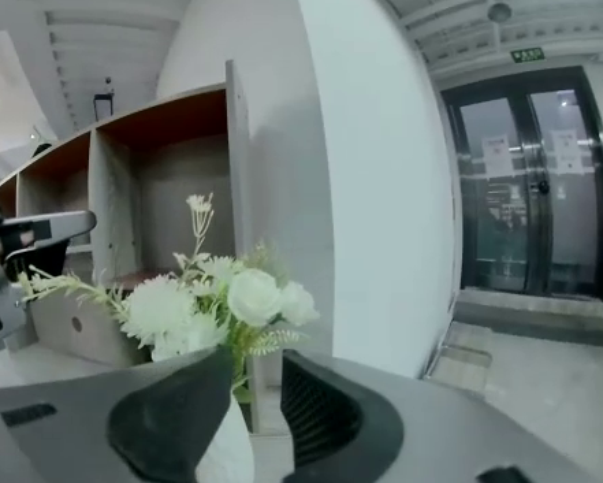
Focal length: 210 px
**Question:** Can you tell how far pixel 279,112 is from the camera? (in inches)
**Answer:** 14 inches

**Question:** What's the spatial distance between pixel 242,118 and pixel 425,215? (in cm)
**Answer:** 71 centimeters

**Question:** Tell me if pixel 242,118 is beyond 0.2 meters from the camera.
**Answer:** Yes

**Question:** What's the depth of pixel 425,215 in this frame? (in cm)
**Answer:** 73 centimeters

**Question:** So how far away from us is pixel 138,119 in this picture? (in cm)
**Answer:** 25 centimeters

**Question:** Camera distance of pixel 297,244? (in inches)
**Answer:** 13 inches

